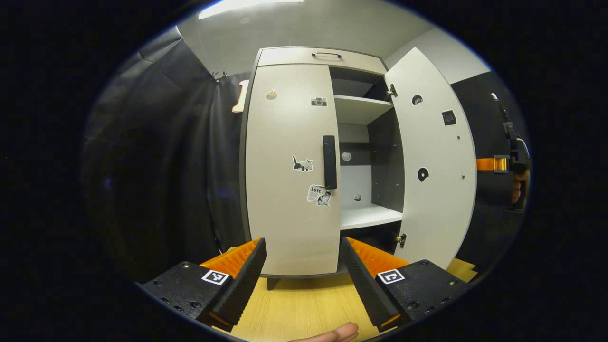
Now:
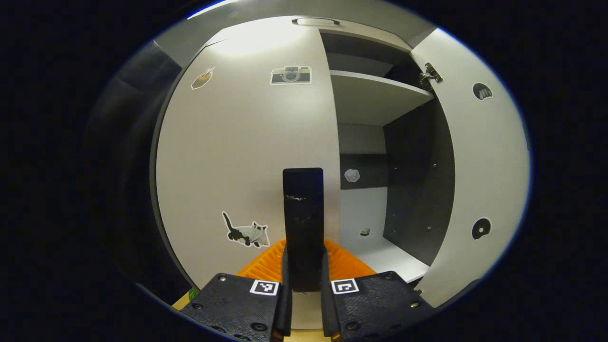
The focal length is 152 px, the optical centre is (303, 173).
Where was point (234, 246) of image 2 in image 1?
[295, 173]
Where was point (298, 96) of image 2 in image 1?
[323, 112]
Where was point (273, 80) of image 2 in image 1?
[311, 104]
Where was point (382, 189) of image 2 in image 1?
[367, 167]
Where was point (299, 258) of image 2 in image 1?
[327, 168]
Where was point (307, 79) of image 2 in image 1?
[325, 104]
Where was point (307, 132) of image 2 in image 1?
[327, 126]
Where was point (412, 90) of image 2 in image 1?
[381, 103]
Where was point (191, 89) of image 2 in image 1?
[266, 100]
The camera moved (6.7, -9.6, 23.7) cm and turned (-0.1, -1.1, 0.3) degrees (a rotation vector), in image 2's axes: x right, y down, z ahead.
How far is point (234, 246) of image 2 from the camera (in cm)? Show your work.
Same point in image 1: (295, 173)
Lens distortion: too large to triangulate
Depth by eye ≈ 14.3 cm
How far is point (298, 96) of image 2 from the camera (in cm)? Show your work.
Same point in image 1: (323, 112)
Lens distortion: too large to triangulate
Depth by eye ≈ 14.7 cm
